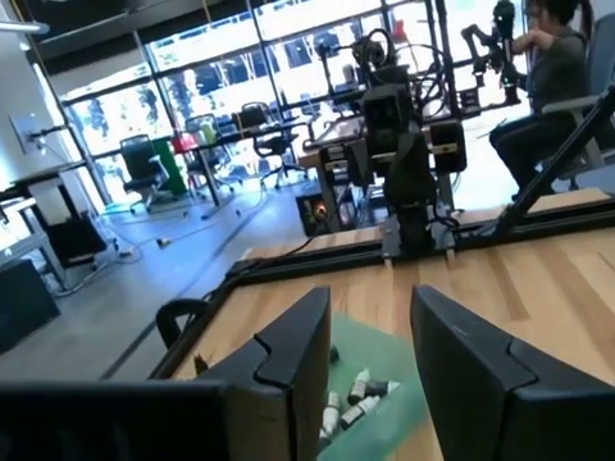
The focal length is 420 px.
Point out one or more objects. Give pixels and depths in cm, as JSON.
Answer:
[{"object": "person", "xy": [559, 51], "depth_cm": 209.4}]

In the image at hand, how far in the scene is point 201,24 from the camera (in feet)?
14.453

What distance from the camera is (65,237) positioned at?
3745 mm

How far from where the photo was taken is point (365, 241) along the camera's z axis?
80.8 cm

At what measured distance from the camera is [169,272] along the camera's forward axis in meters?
3.407

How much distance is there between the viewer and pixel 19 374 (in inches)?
98.81

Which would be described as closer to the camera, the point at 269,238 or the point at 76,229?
the point at 269,238

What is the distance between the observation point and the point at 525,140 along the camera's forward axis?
221.2 cm

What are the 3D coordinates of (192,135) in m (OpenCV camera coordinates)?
(-1.218, -1.021, 4.537)

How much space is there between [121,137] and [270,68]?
1917 millimetres

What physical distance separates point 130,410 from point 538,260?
68.2 centimetres

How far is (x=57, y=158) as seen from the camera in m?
4.290

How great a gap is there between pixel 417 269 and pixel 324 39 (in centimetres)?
401.8

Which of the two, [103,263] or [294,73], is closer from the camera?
[103,263]

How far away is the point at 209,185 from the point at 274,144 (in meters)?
0.989

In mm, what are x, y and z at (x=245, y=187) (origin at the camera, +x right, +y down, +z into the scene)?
(-705, -493, 4842)

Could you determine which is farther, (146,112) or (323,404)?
(146,112)

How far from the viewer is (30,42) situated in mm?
4457
